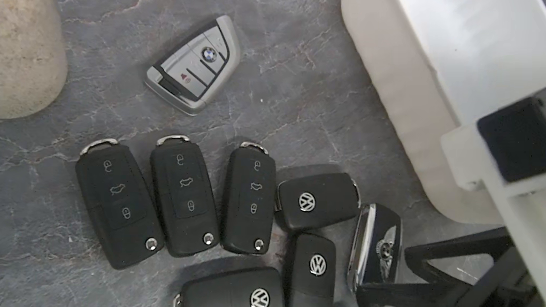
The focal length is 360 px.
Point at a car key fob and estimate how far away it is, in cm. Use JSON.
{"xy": [118, 200], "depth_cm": 19.8}
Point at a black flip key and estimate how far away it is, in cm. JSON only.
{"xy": [314, 254], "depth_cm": 23.8}
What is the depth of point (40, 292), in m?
0.191
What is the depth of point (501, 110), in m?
0.159
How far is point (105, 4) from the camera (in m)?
0.238
